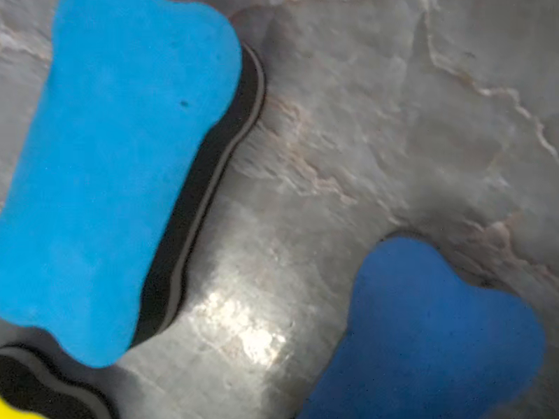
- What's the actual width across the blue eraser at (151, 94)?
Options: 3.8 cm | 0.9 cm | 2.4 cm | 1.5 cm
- 3.8 cm
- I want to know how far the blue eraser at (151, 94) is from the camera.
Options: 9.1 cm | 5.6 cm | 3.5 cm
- 9.1 cm
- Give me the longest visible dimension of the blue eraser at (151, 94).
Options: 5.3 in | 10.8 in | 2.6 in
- 2.6 in
